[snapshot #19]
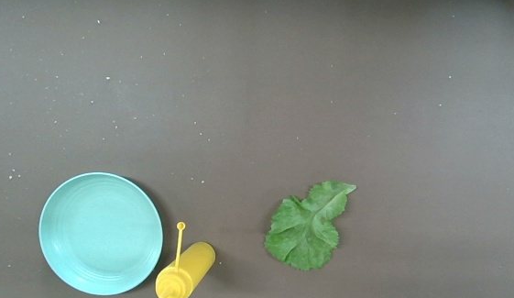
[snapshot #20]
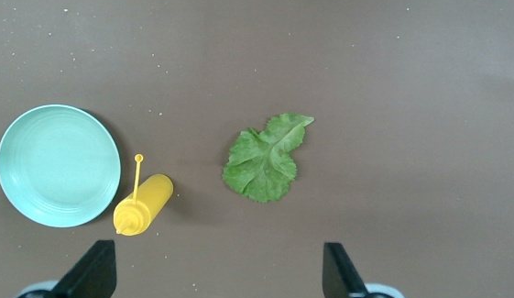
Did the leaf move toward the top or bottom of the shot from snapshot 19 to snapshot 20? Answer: top
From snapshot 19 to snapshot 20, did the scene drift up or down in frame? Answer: up
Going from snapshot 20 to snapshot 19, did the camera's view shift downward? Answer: no
